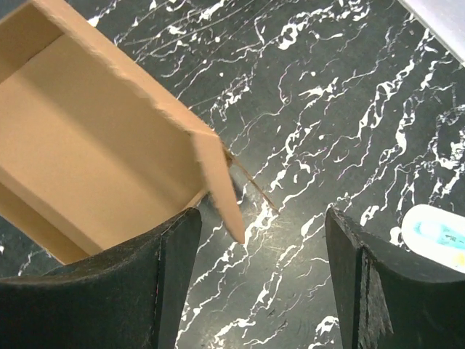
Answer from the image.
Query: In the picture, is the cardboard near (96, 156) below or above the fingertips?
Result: Above
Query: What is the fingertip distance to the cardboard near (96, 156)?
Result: Around 300 millimeters
